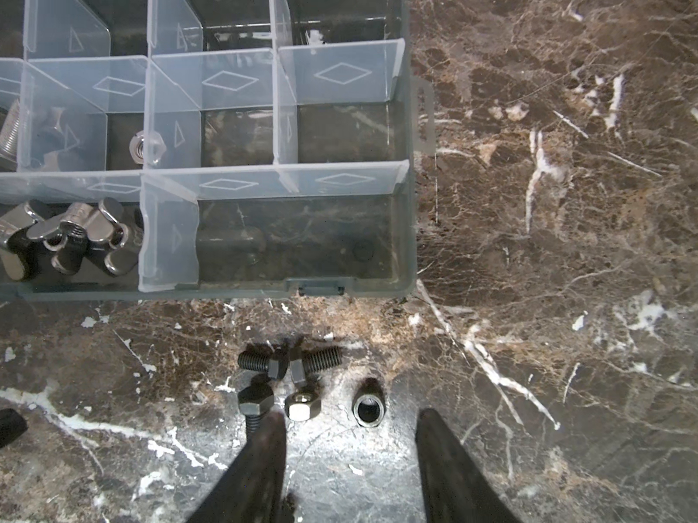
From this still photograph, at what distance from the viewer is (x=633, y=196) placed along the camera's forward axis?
0.208 metres

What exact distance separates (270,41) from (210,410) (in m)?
0.259

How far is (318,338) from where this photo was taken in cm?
21.1

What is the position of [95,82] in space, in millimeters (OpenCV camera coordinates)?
(-160, -106, 186)

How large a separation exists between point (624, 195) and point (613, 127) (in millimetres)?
48

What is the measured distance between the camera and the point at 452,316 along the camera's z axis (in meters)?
0.208

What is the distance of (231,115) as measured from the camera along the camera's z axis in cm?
22.1

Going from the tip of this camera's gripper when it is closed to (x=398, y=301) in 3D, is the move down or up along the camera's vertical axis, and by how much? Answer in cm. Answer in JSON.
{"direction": "up", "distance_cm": 2.4}

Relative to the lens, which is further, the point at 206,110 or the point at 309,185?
the point at 206,110

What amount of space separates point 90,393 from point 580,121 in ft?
1.317

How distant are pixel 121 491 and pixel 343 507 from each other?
0.157 metres

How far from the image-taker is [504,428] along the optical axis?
202mm

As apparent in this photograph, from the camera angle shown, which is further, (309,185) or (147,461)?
(147,461)

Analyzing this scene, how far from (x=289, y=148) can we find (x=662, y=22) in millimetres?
290

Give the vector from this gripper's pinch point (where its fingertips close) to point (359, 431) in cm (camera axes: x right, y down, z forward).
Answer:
(0.6, 6.0, 11.0)

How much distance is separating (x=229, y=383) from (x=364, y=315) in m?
0.107

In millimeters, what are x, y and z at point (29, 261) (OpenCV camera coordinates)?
(-237, 0, 220)

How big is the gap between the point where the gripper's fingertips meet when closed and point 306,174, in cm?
12.2

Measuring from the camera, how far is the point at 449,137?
216 mm

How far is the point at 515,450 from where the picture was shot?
0.658 feet

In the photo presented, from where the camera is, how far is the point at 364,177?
0.569 ft

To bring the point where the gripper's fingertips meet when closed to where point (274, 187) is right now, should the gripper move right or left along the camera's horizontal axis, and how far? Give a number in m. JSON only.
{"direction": "left", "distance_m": 0.050}

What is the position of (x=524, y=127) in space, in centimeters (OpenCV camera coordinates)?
(12.8, -9.1, 21.4)

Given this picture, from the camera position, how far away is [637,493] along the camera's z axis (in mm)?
196
